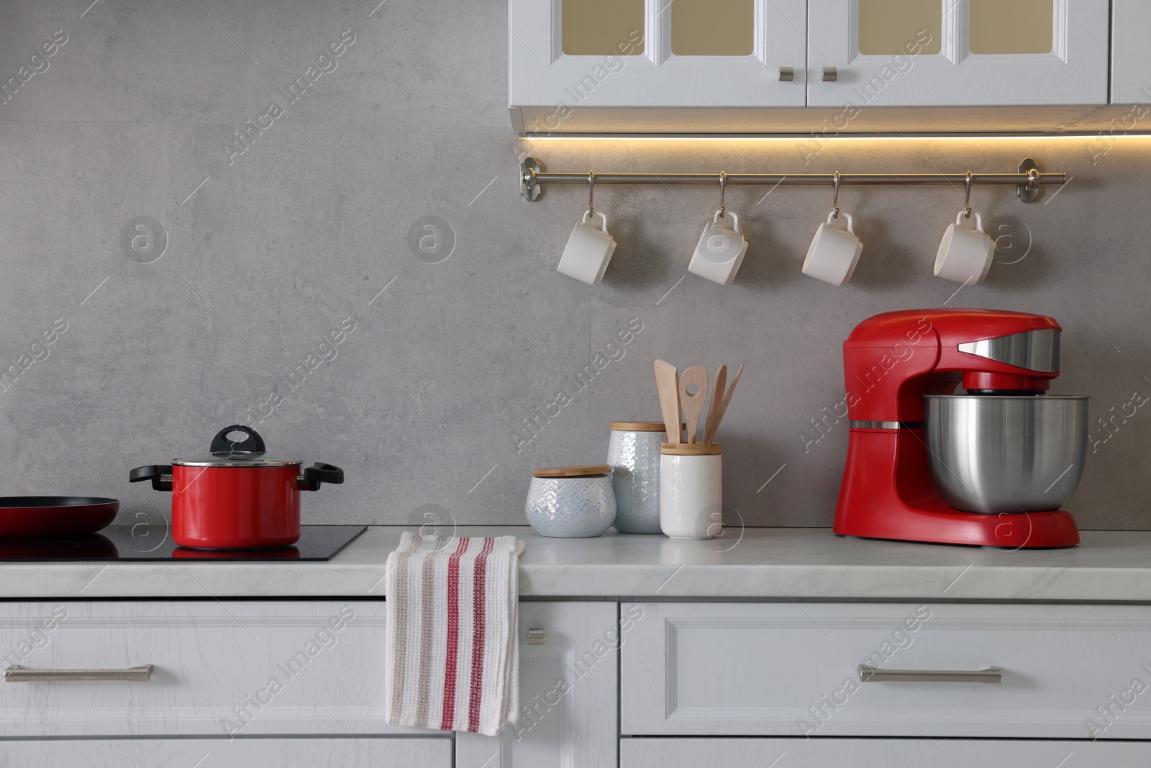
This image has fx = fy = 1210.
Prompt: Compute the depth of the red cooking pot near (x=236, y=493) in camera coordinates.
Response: approximately 5.4 feet

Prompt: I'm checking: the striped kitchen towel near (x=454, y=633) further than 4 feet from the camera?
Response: yes

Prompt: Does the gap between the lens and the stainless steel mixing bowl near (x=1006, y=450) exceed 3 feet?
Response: yes

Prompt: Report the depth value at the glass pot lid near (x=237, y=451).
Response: approximately 5.5 feet

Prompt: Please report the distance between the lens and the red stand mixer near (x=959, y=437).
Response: approximately 5.7 feet

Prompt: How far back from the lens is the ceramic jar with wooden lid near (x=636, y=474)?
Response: approximately 6.1 feet

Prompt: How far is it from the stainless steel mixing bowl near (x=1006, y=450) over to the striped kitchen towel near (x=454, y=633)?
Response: approximately 2.6 feet

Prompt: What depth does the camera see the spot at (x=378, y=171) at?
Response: approximately 6.7 feet

